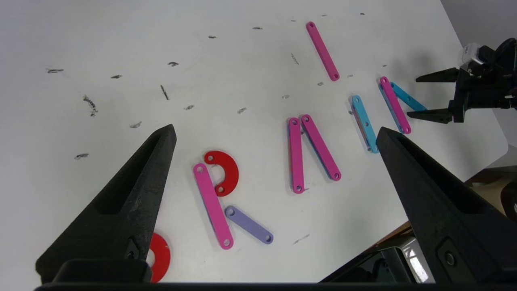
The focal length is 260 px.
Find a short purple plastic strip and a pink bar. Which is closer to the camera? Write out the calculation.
Short purple plastic strip: pixel (234, 213), depth ≈ 39.1 cm
Pink bar: pixel (295, 131), depth ≈ 45.0 cm
Comparison: 39.1 < 45.0
Closer to the camera: short purple plastic strip
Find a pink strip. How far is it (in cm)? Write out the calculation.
Position in the image: (216, 214)
Endpoints: (197, 164), (228, 248)
Apparent size = √((228 - 197)² + (248 - 164)²) = 90 px
True size ≈ 13.1 cm
Distance = focal length · true size / apparent size = 260 · 13.1 / 90 = 37.8 cm
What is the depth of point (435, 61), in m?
0.633
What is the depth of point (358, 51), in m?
0.554
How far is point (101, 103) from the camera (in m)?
0.369
